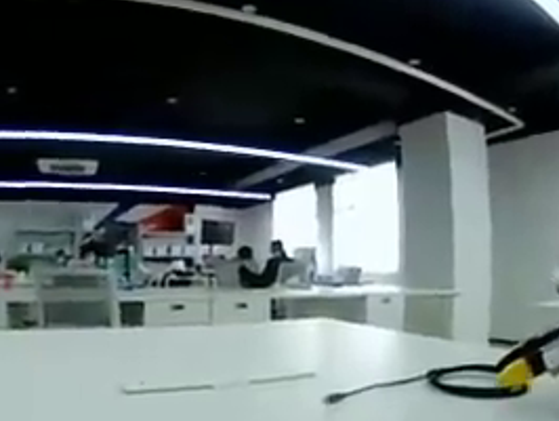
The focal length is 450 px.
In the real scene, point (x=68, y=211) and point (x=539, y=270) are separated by 614.2 cm, point to point.
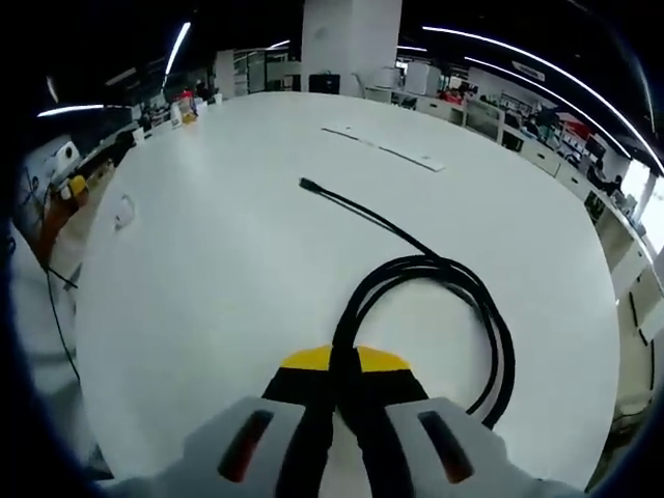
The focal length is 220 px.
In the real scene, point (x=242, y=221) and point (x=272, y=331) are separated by 13.1 cm, point to point.
